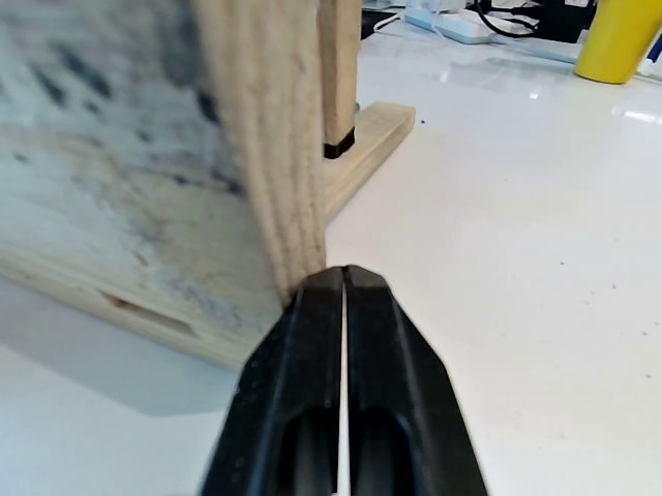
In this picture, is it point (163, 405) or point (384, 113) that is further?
point (384, 113)

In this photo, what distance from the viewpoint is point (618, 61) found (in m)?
0.37

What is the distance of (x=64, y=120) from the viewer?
0.233 feet

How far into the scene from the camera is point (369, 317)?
69mm

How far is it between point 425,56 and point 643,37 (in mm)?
255

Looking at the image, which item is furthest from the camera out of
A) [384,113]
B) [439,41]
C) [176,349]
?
[439,41]

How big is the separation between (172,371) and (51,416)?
44 mm

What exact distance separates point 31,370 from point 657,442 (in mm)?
242

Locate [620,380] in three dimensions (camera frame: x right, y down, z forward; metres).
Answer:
(0.114, 0.047, 0.124)

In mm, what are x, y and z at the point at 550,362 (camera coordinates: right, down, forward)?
(89, 41, 131)

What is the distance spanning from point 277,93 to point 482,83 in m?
0.41

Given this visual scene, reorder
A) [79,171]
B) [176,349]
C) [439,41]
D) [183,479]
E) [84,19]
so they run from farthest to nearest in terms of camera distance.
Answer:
[439,41]
[176,349]
[183,479]
[79,171]
[84,19]

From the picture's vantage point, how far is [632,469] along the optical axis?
0.10m

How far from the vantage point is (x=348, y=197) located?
200 millimetres

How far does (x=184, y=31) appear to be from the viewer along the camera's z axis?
5.1 cm

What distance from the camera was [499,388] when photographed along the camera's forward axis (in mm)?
123

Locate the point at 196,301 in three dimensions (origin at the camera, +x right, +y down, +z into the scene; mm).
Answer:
(-42, 11, 94)

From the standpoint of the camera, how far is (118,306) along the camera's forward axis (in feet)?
0.42

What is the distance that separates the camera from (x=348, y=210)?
0.20m

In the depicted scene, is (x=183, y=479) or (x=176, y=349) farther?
(x=176, y=349)

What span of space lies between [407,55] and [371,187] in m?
0.37

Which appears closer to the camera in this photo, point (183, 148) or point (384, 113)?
point (183, 148)
